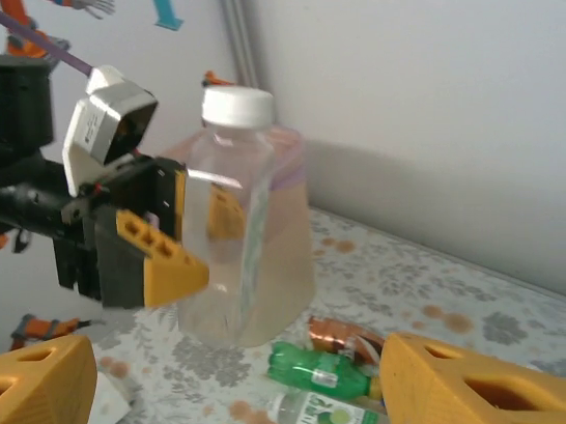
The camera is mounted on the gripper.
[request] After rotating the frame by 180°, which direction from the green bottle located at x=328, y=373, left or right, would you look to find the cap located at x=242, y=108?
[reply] Right.
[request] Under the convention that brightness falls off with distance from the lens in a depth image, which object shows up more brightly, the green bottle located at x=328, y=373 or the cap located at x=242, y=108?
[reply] The cap.
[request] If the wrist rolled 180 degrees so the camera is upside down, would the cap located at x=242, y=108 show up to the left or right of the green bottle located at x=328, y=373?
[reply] Right.
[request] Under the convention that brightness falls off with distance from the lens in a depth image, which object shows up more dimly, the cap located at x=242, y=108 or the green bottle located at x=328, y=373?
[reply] The green bottle.
